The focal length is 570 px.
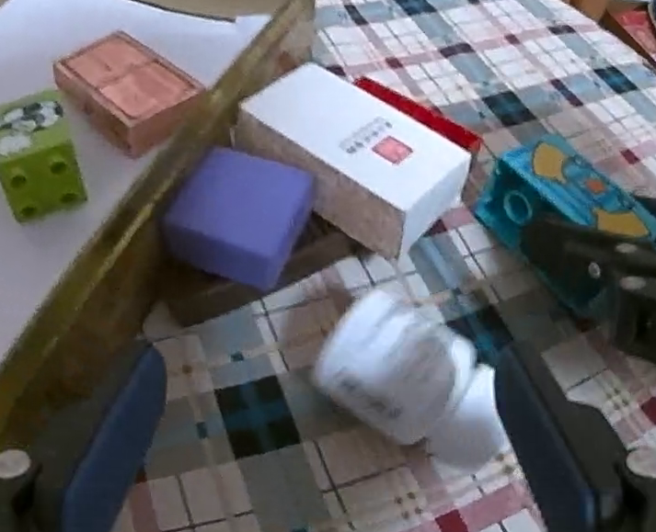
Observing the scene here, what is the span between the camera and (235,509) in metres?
0.151

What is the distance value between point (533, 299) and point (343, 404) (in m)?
0.086

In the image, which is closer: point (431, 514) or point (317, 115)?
point (431, 514)

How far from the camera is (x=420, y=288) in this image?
0.663ft

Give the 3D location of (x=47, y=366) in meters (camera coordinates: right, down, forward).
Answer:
(-0.072, 0.027, 0.132)

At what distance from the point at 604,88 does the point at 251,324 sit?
0.235 metres

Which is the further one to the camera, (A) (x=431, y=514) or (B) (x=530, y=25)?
(B) (x=530, y=25)

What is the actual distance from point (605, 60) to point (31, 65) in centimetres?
33.1

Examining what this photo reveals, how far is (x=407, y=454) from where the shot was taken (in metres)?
0.164

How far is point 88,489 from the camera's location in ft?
0.247

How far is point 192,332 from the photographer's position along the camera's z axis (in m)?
0.186

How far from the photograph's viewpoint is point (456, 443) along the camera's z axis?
14.8 cm

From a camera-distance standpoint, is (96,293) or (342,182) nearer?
(96,293)

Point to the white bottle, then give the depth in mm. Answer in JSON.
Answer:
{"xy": [408, 377], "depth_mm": 148}

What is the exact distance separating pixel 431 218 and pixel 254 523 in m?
0.112

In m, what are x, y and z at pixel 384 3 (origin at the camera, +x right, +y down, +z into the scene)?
(0.036, -0.165, 0.326)

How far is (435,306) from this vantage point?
0.198 metres

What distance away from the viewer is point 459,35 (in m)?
0.306
